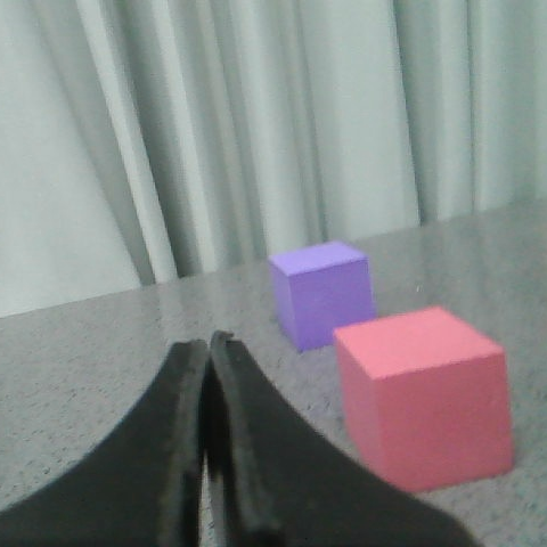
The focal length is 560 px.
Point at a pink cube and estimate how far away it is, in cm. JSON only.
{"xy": [424, 378], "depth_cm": 24.1}
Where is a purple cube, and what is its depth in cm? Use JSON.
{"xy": [323, 290], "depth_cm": 40.5}
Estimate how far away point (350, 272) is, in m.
0.405
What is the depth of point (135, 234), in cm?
67.4
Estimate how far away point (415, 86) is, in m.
0.674
